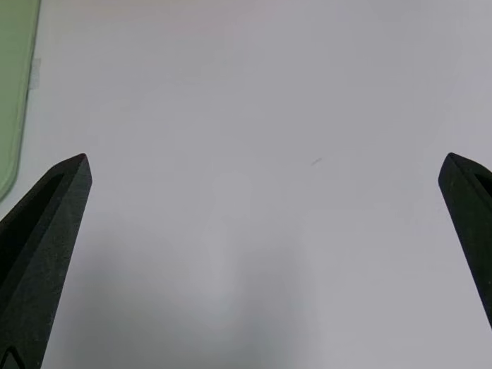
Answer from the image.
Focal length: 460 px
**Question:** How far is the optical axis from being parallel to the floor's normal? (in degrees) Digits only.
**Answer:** 29

